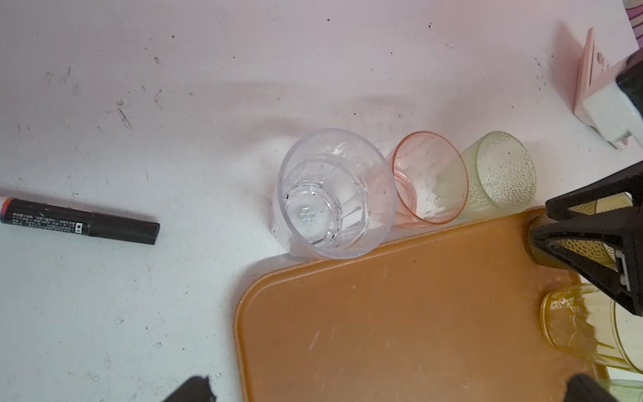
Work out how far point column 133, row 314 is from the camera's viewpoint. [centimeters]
27.8 cm
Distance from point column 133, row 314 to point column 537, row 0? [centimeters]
61.6 cm
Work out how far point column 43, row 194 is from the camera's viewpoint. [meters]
0.280 m
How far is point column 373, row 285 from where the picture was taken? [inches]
12.8 in
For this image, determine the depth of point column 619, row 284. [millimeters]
203 mm
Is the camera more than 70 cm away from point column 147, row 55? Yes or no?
No
